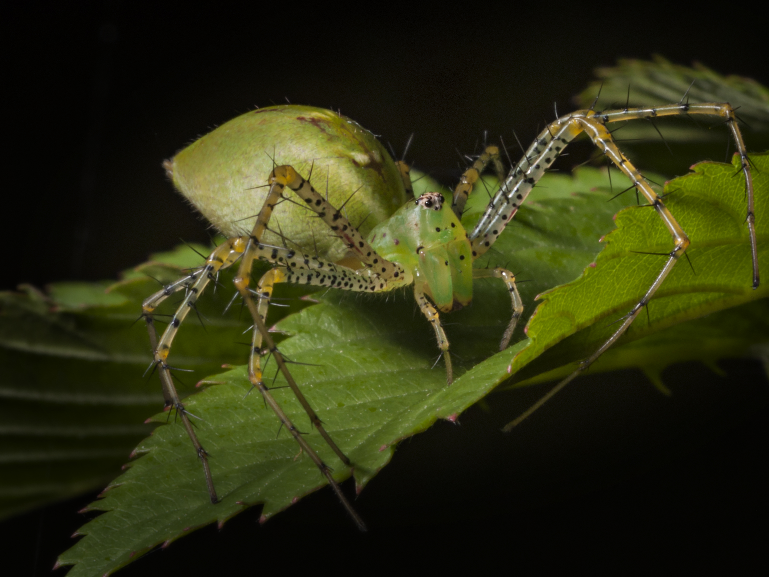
distance from camera to the green lynx spider?
1.7 inches

